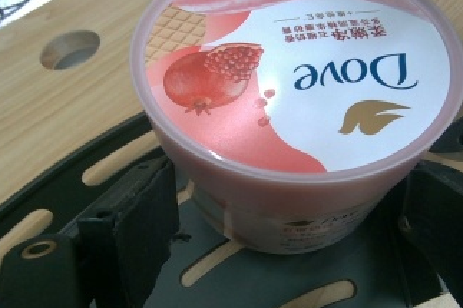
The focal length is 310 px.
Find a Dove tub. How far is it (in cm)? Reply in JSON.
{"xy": [301, 88], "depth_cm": 7.4}
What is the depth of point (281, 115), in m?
0.070
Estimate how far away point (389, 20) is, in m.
0.085
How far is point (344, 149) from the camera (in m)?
0.066
